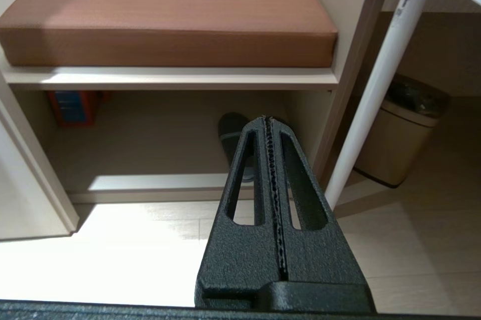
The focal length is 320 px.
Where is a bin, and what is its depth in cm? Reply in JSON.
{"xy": [416, 103], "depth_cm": 83.7}
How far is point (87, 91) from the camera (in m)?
0.99
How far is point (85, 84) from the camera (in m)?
0.65
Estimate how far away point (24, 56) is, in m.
0.65
